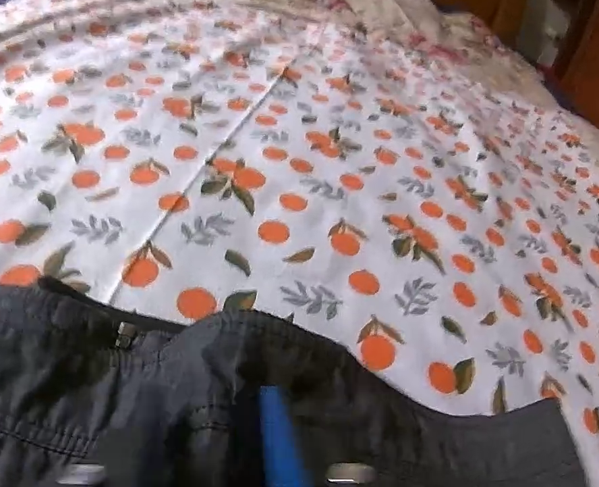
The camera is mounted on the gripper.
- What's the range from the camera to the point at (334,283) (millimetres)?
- 250 millimetres
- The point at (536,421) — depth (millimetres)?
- 188 millimetres
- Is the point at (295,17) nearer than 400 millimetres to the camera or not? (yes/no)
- no
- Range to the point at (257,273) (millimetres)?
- 240 millimetres
